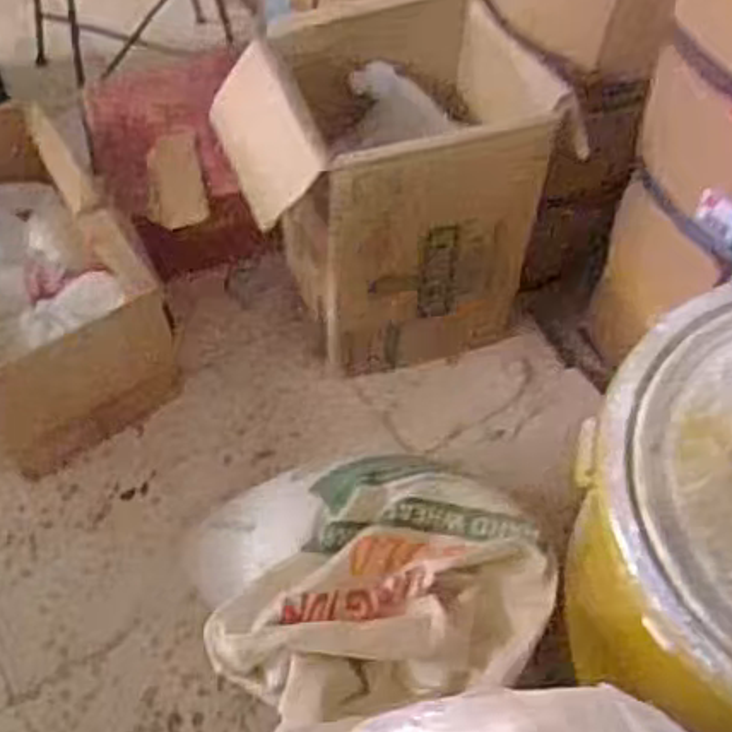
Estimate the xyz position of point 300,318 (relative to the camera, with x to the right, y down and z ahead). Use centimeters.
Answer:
(-10.0, -7.1, 155.7)

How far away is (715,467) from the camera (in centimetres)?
90.4

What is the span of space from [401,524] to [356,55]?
0.67m

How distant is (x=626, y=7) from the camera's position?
120.2cm

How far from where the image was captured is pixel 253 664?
3.356ft

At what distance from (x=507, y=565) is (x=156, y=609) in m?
0.51

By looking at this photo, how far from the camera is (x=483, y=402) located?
1553mm

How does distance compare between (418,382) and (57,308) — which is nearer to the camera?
(57,308)

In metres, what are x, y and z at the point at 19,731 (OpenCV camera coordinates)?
(-0.434, 0.458, 1.282)

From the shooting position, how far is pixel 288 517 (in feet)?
4.04

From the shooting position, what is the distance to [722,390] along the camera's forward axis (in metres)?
0.95

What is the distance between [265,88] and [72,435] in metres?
0.58

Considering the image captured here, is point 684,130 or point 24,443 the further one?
point 24,443

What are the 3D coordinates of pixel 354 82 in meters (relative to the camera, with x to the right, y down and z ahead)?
(-0.015, -0.383, 1.393)

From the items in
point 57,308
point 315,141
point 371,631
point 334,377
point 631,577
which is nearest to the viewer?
point 631,577

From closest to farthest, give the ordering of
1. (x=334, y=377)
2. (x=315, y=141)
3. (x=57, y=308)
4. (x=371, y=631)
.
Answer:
(x=371, y=631) → (x=315, y=141) → (x=57, y=308) → (x=334, y=377)

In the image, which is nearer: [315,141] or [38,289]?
[315,141]

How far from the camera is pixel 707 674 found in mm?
802

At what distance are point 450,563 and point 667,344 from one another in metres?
0.34

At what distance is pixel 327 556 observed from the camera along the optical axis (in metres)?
1.07

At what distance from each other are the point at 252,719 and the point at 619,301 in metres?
0.76

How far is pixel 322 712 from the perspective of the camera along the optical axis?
1043 millimetres

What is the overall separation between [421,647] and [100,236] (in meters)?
0.71
